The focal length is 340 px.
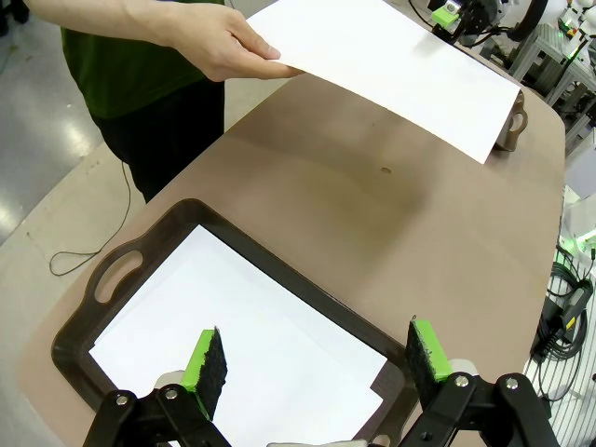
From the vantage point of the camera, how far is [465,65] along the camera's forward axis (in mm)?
323

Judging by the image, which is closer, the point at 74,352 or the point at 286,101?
the point at 74,352

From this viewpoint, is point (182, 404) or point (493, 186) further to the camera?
point (493, 186)

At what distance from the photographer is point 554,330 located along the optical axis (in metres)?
0.557

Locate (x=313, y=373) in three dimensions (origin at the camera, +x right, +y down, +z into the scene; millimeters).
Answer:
(20, 172, 370)

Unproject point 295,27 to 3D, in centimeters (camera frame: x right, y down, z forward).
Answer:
(0.0, -22.7, 33.8)

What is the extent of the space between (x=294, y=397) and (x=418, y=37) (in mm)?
444

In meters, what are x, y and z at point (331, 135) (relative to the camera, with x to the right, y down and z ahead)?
(0.059, -0.151, 0.537)

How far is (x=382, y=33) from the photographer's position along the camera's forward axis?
1.095ft

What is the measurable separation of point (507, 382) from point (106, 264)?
415 millimetres

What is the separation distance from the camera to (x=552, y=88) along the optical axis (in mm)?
1611

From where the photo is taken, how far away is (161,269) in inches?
15.81

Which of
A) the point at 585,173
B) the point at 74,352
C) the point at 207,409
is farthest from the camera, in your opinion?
the point at 585,173

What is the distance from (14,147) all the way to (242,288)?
1.962 metres

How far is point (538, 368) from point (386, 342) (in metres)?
0.454

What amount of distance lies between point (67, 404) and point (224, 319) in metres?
0.244

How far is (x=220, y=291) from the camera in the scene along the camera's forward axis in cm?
40.0

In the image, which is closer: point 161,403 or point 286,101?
point 161,403

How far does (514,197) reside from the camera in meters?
0.540

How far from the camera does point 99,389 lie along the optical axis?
1.065 feet

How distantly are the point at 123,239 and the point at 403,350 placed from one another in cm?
39.0

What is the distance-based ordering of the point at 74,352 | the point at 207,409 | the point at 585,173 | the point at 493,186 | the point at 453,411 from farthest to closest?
1. the point at 585,173
2. the point at 493,186
3. the point at 74,352
4. the point at 207,409
5. the point at 453,411

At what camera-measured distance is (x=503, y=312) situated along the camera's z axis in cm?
43.9
